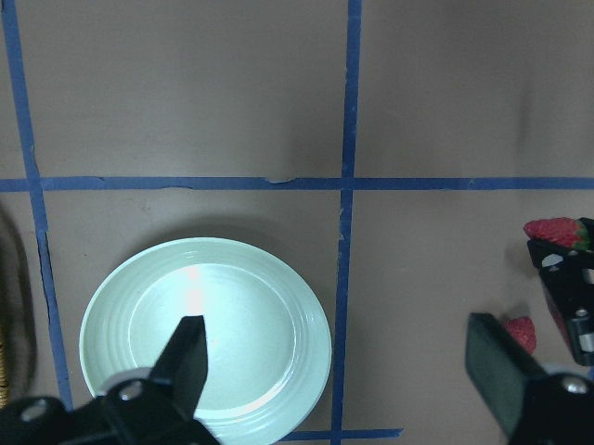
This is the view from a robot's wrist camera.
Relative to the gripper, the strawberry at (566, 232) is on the right.
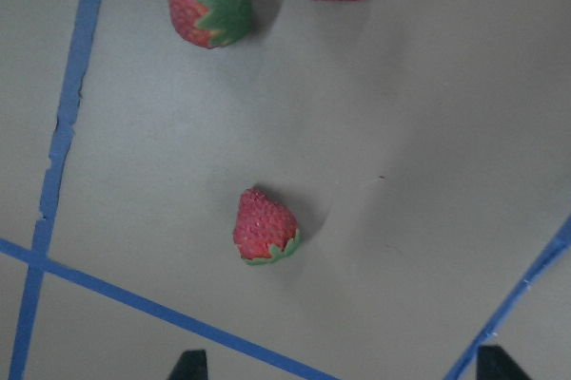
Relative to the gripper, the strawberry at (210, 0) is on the left.
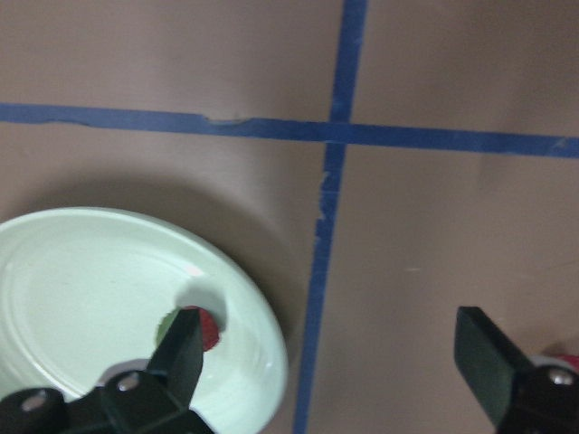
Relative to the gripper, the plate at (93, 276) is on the left.
